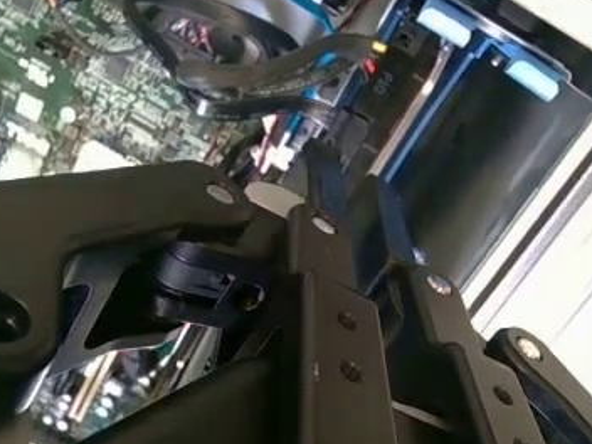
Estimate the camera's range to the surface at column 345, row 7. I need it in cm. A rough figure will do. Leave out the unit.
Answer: 25
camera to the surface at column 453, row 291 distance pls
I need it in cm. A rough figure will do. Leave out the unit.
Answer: 13
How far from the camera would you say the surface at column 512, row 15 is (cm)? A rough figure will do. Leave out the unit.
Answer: 19
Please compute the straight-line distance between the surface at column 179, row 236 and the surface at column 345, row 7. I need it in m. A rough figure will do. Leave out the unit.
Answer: 0.17
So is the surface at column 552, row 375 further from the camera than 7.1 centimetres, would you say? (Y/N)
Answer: Y
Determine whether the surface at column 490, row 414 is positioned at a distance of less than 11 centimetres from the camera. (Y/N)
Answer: Y
